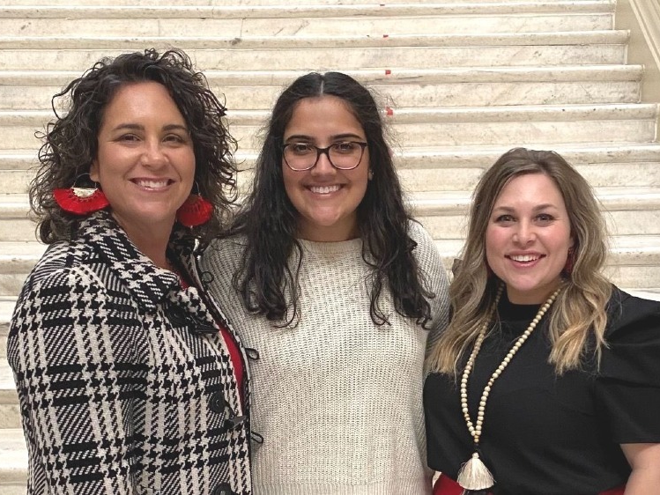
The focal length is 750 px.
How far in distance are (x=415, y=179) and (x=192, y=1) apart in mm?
2184

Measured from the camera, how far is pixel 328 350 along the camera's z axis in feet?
5.14

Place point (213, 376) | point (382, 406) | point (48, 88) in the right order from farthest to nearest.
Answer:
point (48, 88), point (382, 406), point (213, 376)

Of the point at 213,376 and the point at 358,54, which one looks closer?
the point at 213,376

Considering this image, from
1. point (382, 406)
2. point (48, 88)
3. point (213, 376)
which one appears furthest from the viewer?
point (48, 88)

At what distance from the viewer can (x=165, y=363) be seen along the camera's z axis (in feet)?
4.10

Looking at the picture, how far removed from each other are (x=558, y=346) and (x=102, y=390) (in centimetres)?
85

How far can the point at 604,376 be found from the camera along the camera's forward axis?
4.60 feet

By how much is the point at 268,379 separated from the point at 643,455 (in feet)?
2.43

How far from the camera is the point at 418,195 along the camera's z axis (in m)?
3.62

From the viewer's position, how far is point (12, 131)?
151 inches

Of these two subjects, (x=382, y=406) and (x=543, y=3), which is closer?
(x=382, y=406)

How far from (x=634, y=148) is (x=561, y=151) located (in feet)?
1.17

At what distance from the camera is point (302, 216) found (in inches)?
66.4

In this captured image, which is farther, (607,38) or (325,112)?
(607,38)

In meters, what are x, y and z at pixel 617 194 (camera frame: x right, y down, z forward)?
(1.33, -0.25, 3.47)

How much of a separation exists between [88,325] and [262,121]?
9.31 feet

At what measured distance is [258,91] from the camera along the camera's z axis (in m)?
4.07

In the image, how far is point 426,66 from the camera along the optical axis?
436cm

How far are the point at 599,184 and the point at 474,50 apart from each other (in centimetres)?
119

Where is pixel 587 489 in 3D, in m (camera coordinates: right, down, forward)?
(0.49, 0.46, 1.44)

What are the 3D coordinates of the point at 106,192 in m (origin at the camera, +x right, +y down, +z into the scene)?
(-0.40, -0.10, 1.33)

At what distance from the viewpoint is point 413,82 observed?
4.10m
